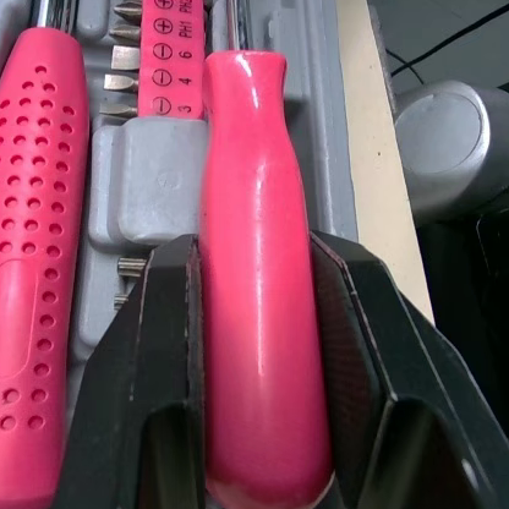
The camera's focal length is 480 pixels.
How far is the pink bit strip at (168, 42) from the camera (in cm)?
11.6
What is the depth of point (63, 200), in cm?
10.0
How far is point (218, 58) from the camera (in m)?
0.102
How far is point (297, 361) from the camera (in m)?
0.072
